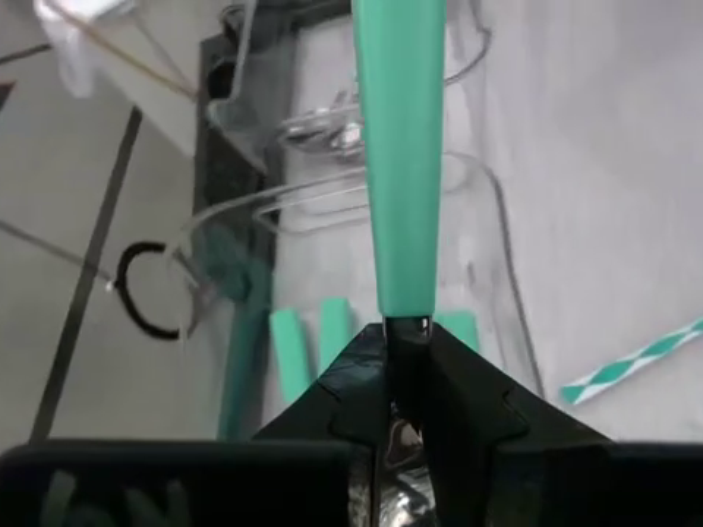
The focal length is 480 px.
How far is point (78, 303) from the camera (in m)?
1.619
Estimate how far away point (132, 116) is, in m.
2.007
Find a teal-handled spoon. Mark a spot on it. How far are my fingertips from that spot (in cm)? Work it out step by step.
Where the fingertips would meet: pixel (400, 350), depth ~ 11.0 cm
Teal-handled spoon: pixel (399, 161), depth ~ 8.8 cm
Forward = object depth - fingertip depth = 8.8 - 11.0 = -2.2 cm
Right of the fingertips ~ -0.2 cm
Down from the fingertips ~ -3.9 cm
Straight-line distance = sqrt(forward**2 + right**2 + down**2) = sqrt((-2.2)**2 + (-0.2)**2 + (-3.9)**2) = 4.5 cm
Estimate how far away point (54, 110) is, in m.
2.220
